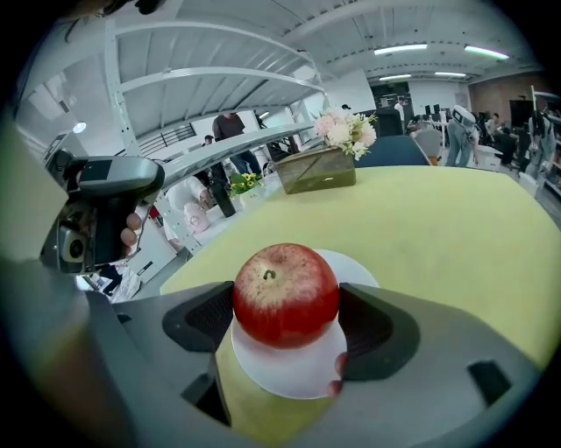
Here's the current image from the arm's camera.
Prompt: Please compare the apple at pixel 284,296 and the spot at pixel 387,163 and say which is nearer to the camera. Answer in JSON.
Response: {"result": "apple at pixel 284,296"}

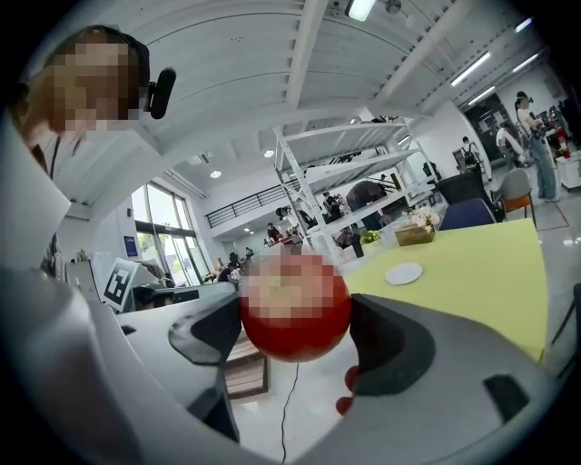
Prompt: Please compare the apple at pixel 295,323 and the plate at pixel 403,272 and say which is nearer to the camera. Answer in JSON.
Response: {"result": "apple"}

